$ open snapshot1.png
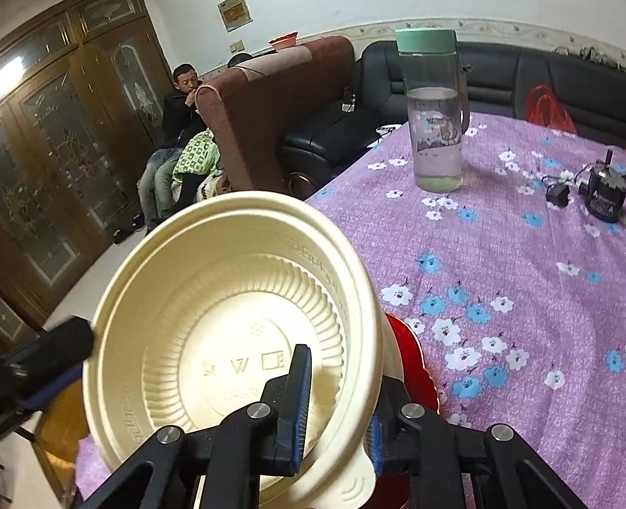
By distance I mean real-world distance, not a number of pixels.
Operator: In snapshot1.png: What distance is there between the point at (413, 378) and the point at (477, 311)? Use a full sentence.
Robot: Going straight from the point at (413, 378) to the point at (477, 311) covers 4 in.
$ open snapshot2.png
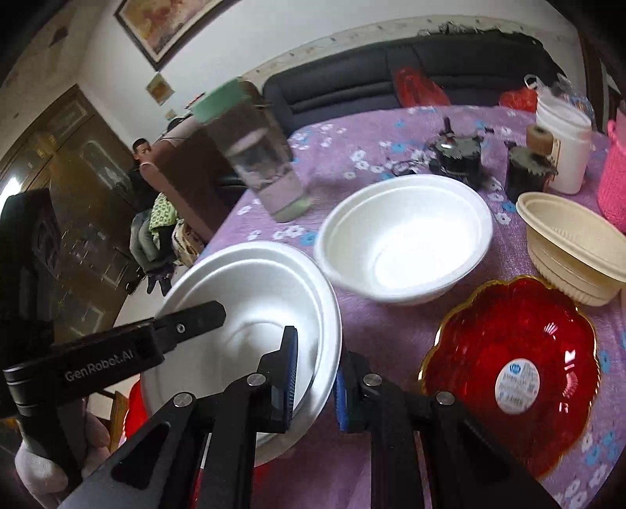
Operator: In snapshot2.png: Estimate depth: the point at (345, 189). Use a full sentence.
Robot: Measured from the camera, the point at (345, 189) is 13 in away.
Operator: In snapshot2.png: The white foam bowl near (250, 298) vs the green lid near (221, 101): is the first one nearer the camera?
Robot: Yes
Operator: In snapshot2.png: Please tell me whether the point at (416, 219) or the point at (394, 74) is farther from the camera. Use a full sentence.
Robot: Measured from the camera, the farther of the point at (416, 219) and the point at (394, 74) is the point at (394, 74).
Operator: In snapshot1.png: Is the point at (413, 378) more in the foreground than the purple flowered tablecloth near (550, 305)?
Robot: Yes
